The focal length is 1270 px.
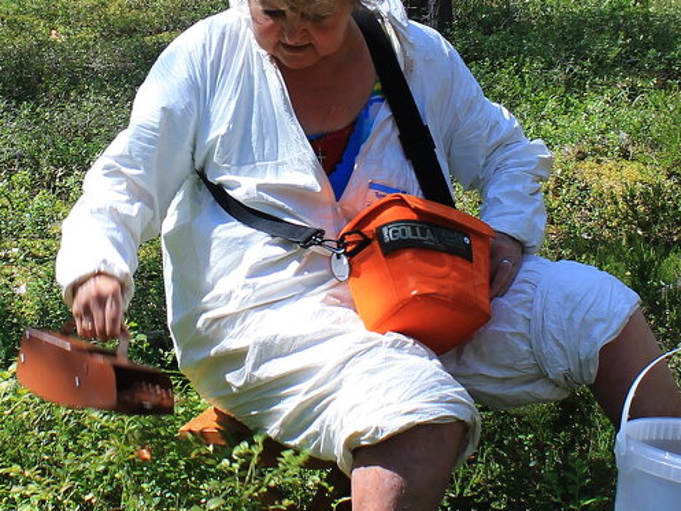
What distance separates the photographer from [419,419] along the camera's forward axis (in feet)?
9.08

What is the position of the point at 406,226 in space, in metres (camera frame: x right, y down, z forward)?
(0.15, -0.07, 3.00)

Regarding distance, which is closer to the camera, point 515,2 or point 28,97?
point 28,97

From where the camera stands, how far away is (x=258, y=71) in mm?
3240

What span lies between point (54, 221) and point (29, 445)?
2771 millimetres

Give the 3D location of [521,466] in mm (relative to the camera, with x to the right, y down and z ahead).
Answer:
(489, 577, 3580)

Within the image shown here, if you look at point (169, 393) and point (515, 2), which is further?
point (515, 2)

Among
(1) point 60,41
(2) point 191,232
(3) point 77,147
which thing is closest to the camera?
(2) point 191,232

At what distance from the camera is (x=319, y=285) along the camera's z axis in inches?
123

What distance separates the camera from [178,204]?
10.7 ft

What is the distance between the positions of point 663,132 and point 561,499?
3904 mm

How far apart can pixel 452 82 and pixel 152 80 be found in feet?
2.74

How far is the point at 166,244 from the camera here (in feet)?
10.7

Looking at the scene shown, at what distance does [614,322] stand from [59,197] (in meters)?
3.94

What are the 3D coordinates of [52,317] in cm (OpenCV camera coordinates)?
(-109, 24, 476)

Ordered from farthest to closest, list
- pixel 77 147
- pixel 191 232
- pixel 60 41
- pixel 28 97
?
pixel 60 41 > pixel 28 97 > pixel 77 147 > pixel 191 232

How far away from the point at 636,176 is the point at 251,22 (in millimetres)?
3652

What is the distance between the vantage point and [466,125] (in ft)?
11.6

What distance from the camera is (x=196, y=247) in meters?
3.21

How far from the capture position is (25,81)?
8.76m

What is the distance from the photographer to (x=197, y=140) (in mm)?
3231

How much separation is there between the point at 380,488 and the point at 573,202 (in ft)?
11.4
